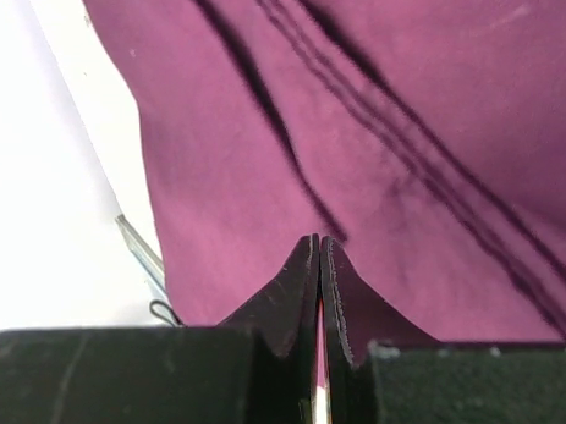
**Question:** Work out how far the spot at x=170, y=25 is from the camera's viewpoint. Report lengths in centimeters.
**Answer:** ~25.1 centimeters

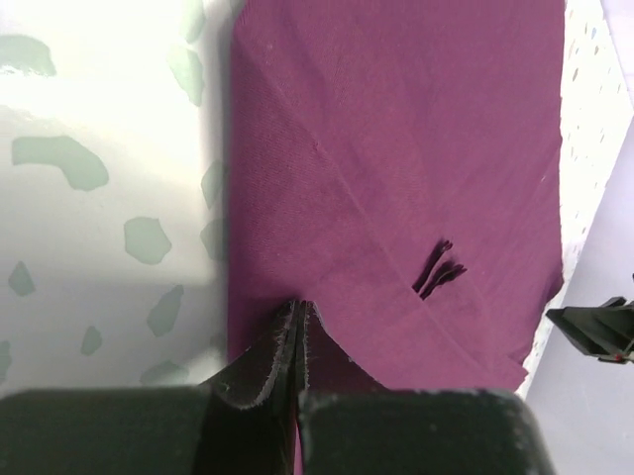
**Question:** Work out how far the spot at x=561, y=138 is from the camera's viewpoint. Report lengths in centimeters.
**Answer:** ~35.8 centimeters

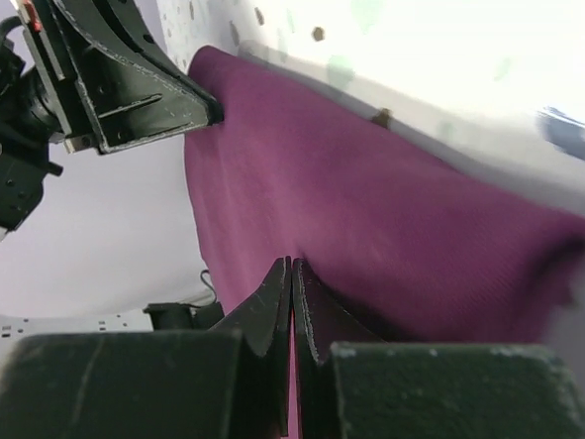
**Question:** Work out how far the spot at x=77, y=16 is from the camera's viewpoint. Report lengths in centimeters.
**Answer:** ~22.8 centimeters

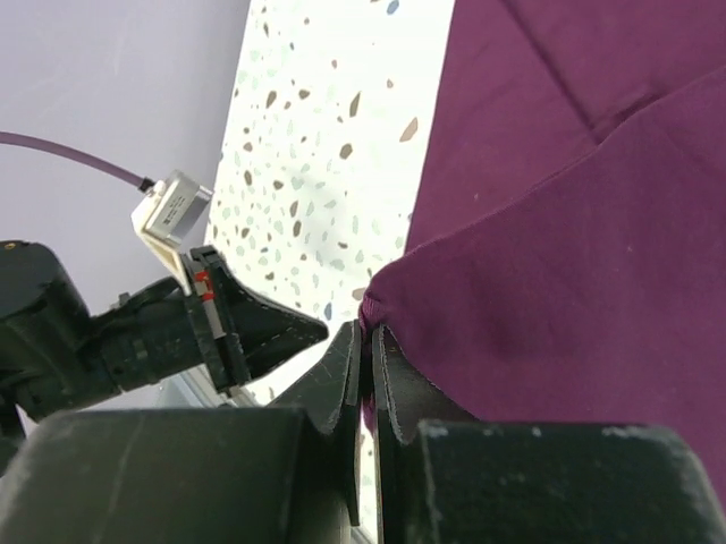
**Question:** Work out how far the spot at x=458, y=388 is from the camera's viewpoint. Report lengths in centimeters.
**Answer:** ~18.6 centimeters

